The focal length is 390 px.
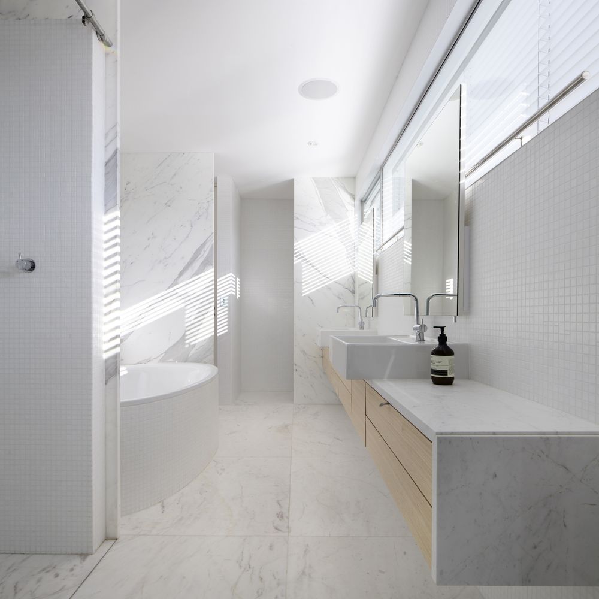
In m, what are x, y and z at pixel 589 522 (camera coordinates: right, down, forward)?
(0.62, 0.48, 0.84)

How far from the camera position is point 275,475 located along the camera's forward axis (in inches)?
93.5

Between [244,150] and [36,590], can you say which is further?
[244,150]

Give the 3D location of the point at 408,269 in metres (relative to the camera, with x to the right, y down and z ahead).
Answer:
(0.64, -0.18, 2.33)

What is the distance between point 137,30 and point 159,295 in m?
2.10

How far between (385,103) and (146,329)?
2.69 metres

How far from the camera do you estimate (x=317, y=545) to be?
1.68m

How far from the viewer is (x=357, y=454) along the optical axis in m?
2.68

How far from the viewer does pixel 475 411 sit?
1047 millimetres

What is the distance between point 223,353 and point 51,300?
246 cm

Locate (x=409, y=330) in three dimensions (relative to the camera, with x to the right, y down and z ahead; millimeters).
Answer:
(693, 194, 2479)

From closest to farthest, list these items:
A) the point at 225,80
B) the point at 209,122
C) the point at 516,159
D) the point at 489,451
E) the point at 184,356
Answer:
the point at 489,451
the point at 516,159
the point at 225,80
the point at 209,122
the point at 184,356

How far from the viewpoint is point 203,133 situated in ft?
10.4

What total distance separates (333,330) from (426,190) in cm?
159

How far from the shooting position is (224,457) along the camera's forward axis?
2637 mm

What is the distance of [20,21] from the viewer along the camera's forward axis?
166 cm

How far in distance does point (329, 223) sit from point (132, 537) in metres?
3.18

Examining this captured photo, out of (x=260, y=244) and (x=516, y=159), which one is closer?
(x=516, y=159)

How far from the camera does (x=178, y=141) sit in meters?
3.35

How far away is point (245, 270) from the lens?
4.77 m

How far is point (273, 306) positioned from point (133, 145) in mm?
2258

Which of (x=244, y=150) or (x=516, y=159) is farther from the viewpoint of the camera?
(x=244, y=150)

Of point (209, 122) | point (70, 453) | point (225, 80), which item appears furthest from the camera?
point (209, 122)
